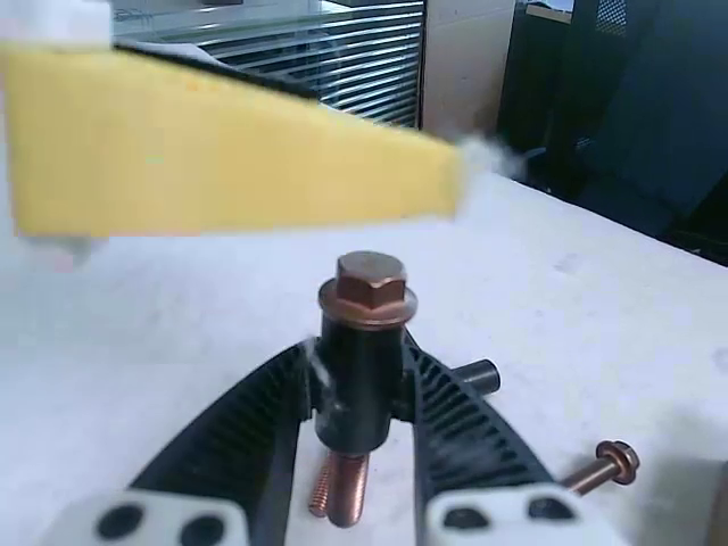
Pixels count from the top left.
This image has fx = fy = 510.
Input: Check: the spot at pixel x=659, y=299 nearer than 15 cm to camera? True or false?
Output: false
Input: farther from camera: the spot at pixel x=460, y=425 or the spot at pixel x=520, y=232?
Output: the spot at pixel x=520, y=232
Input: hey which is further back, the spot at pixel x=661, y=33 or the spot at pixel x=486, y=383
Output: the spot at pixel x=661, y=33
Input: Which is closest to the camera between the spot at pixel x=478, y=336 and the spot at pixel x=96, y=393?
Output: the spot at pixel x=96, y=393
Input: Please compute the straight-line distance between the spot at pixel x=486, y=383 and the spot at pixel x=661, y=33.
Output: about 35.5 cm
Input: I'd like to know the distance between the spot at pixel x=478, y=336 and the spot at pixel x=96, y=393.
Output: about 20.3 cm
Input: Can you measure the spot at pixel x=460, y=425 to the spot at pixel x=659, y=299?
Output: about 32.2 cm
